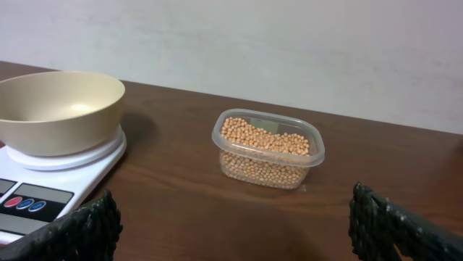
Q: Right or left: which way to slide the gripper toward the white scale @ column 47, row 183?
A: Looks like left.
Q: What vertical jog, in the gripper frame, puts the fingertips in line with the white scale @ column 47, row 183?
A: It's 10.4 cm down.
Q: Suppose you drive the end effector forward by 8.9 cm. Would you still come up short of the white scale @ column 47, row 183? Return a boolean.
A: True
